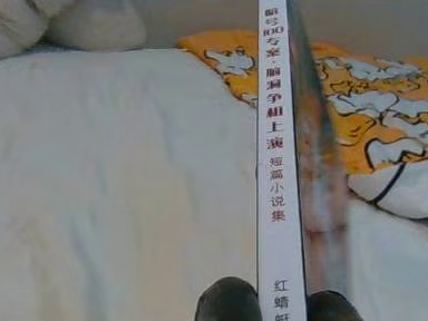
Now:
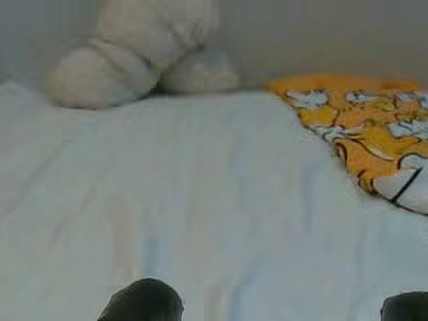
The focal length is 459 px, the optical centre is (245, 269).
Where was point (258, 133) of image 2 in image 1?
[187, 106]
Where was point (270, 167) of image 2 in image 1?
[217, 156]
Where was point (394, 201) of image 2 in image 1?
[373, 203]
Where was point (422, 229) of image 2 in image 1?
[413, 238]
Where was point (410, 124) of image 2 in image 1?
[349, 97]
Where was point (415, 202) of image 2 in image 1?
[400, 205]
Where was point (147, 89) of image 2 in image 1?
[33, 41]
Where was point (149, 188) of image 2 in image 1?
[71, 191]
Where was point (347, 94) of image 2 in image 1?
hidden
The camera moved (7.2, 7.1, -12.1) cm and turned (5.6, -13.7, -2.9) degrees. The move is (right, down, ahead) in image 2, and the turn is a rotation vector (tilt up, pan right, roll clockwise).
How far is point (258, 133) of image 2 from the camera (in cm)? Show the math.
In image 1: (187, 106)
Lens distortion: small
Corrected for the turn = (187, 106) rotated by (-5.6, 13.7, 2.9) degrees = (304, 155)
Disparity in x = 304 - 258 = 46 px
Pixels from centre = 304 - 245 = 59 px
Depth = (focal length × move right - pixels from centre × move ahead) / disparity = (459 × 7.2 - 59 × (-12.1)) / 46 = (3304.8 - (-713.9)) / 46 = 4018.7 / 46 = 87.4 cm
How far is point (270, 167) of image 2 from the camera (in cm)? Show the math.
In image 1: (217, 156)
Lens distortion: small
Corrected for the turn = (217, 156) rotated by (-5.6, 13.7, 2.9) degrees = (332, 203)
Disparity in x = 332 - 270 = 62 px
Pixels from centre = 332 - 245 = 87 px
Depth = (focal length × move right - pixels from centre × move ahead) / disparity = (459 × 7.2 - 87 × (-12.1)) / 62 = (3304.8 - (-1052.7)) / 62 = 4357.5 / 62 = 70.3 cm
